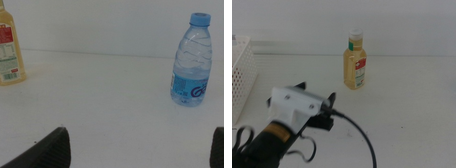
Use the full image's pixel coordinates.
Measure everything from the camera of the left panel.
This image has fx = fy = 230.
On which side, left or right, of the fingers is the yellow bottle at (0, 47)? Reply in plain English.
Left!

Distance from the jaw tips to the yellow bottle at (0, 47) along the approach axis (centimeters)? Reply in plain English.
33.1 centimeters or so.

